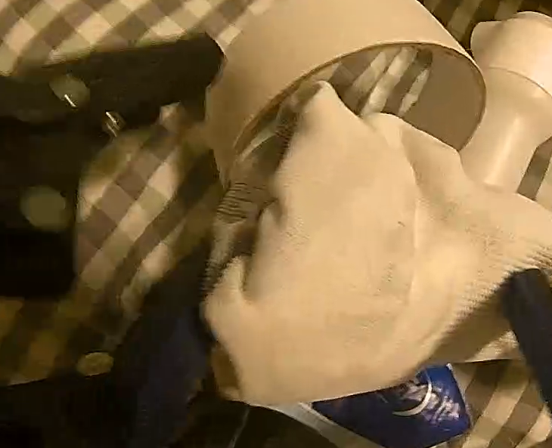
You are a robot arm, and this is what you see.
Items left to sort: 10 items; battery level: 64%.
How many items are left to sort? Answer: There are 10 items left to sort.
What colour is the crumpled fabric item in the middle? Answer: The crumpled fabric item is white or cream.
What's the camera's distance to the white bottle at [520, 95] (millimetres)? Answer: 147
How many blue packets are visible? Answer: One blue packet.
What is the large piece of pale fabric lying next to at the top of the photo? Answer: It is lying next to a pale, round, open ring-shaped object.
